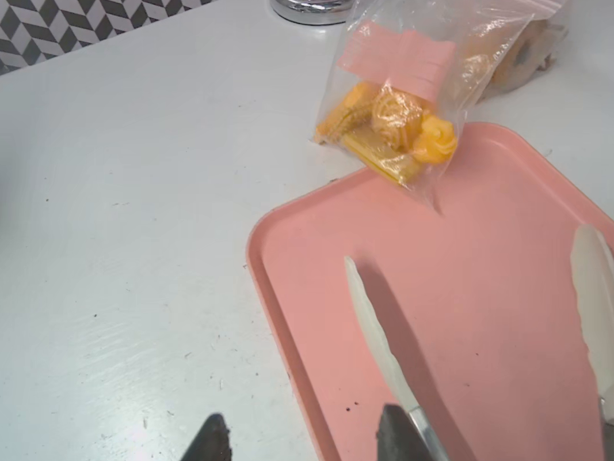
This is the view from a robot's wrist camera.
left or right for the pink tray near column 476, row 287 right
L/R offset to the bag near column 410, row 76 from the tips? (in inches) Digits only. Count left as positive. -3.7
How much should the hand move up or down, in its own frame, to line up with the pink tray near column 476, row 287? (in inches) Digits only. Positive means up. -2.5
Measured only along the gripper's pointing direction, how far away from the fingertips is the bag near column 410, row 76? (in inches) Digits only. 9.1
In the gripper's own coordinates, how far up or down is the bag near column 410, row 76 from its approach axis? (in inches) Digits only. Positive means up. 1.7
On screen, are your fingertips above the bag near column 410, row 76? no
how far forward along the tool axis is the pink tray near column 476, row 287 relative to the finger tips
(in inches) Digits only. 5.5
